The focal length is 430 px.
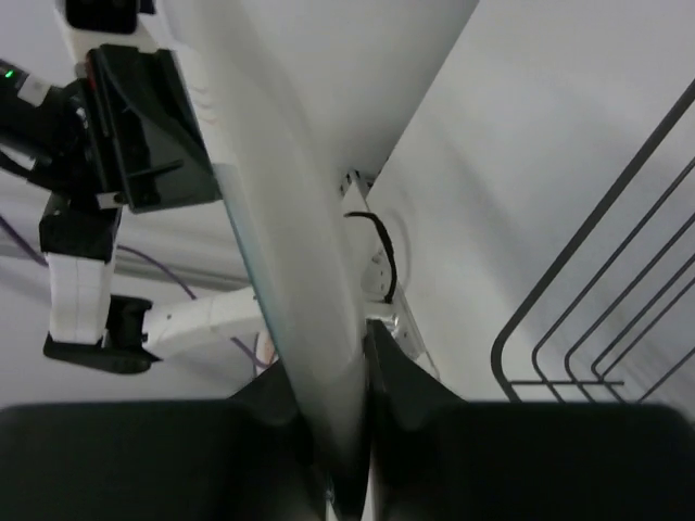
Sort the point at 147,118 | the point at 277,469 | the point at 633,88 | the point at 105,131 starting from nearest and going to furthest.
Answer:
the point at 277,469, the point at 147,118, the point at 105,131, the point at 633,88

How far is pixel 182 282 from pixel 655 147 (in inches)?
32.92

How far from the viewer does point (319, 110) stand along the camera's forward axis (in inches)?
30.30

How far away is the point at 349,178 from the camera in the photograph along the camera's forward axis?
2.826 feet

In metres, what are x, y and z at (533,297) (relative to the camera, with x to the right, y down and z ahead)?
(0.166, 0.030, 0.397)

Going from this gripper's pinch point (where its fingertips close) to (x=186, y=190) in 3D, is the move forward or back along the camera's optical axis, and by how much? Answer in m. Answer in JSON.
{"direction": "forward", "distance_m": 0.098}

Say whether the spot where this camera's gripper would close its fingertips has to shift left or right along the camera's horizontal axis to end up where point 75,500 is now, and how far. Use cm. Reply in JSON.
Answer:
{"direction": "left", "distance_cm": 1.7}

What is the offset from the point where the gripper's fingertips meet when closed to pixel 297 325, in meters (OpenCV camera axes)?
(-0.008, -0.011, -0.071)

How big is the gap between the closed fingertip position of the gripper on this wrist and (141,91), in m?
0.203

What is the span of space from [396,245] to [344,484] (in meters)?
0.568

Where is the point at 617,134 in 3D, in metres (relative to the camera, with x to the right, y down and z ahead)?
(0.228, -0.115, 0.368)

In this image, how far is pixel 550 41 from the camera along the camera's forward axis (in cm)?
45.5

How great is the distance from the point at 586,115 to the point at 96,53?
0.401m

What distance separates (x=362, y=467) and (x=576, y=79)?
45.2 cm

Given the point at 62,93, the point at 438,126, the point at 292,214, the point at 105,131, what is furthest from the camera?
the point at 438,126

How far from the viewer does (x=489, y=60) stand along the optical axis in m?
0.537

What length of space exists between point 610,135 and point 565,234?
0.310 feet

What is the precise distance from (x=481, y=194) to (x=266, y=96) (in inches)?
18.35

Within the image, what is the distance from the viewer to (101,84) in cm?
25.6

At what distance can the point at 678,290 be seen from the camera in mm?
305

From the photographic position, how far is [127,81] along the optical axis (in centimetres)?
24.8

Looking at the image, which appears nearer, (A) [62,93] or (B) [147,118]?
(B) [147,118]

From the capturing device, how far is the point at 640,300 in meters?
0.327

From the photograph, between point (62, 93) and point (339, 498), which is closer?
point (339, 498)

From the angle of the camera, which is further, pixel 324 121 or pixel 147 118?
pixel 324 121

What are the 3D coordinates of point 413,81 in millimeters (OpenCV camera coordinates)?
(104, -332, 767)

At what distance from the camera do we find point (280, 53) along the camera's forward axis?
0.687 metres
